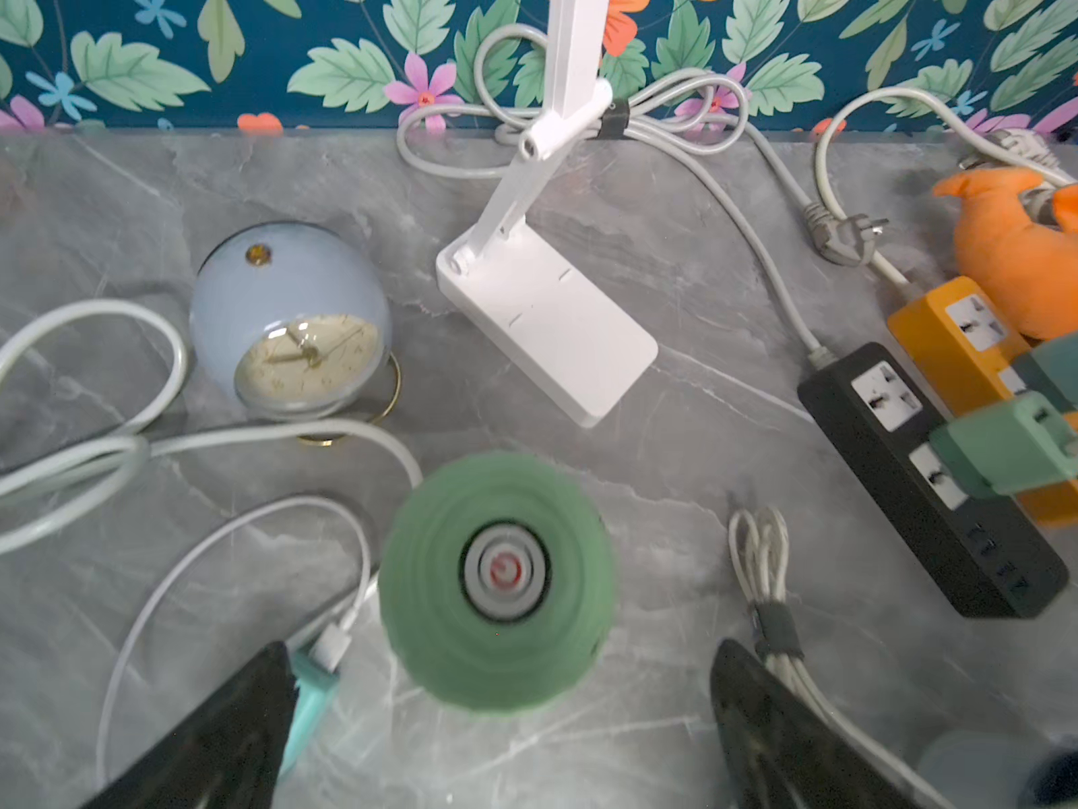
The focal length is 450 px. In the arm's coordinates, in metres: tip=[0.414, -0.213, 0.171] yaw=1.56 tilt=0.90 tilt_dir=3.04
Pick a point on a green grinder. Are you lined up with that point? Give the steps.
Green grinder: pixel (494, 581)
Where the gripper would land if it went straight down: (494, 653)
Offset right in the image ≈ -0.001 m
Offset up in the image ≈ 0.019 m
Image right, in the arm's axes = (cos(yaw), sin(yaw)) = (cos(1.56), sin(1.56)) = (0.011, 1.000)
Image up, in the arm's axes = (-sin(yaw), cos(yaw)) = (-1.000, 0.011)
Move = offset right × image right + offset up × image up = -0.001 × (0.011, 1.000) + 0.019 × (-1.000, 0.011) = (-0.019, -0.001) m
Target = tip + move = (0.414, -0.213) + (-0.019, -0.001) = (0.395, -0.214) m
Length of the move = √((-0.019)² + (-0.001)²) = 0.019 m
Lined up (within 0.02 m)? 0.019 < 0.02, so yes
